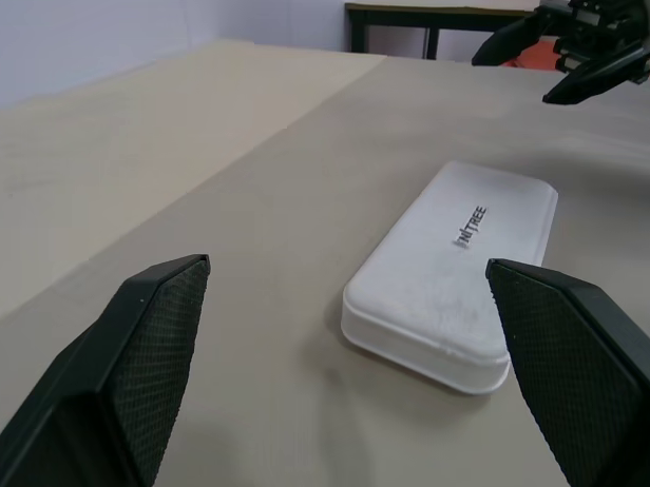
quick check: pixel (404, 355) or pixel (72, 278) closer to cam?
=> pixel (404, 355)
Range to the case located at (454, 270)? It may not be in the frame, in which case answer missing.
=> 21.5 centimeters
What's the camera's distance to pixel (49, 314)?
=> 23.0 centimeters
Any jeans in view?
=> no
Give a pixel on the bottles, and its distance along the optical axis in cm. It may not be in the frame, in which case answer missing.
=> missing
